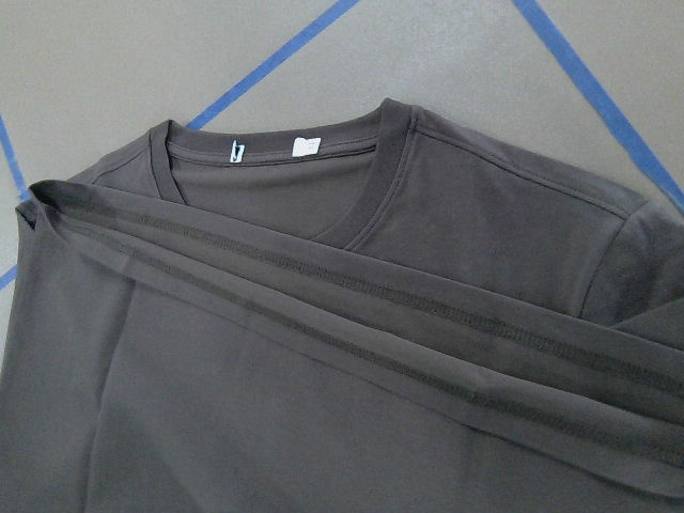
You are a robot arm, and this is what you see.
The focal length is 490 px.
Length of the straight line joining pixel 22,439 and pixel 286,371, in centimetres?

Roughly 24.5 centimetres

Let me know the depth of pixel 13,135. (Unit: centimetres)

Roughly 43.6 centimetres

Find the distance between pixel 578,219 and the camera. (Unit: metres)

Roughly 0.260 metres

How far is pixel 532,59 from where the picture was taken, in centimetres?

Roughly 27.8 centimetres

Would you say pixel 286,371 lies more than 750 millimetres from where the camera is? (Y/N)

N

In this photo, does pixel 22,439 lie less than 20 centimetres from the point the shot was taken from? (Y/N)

N

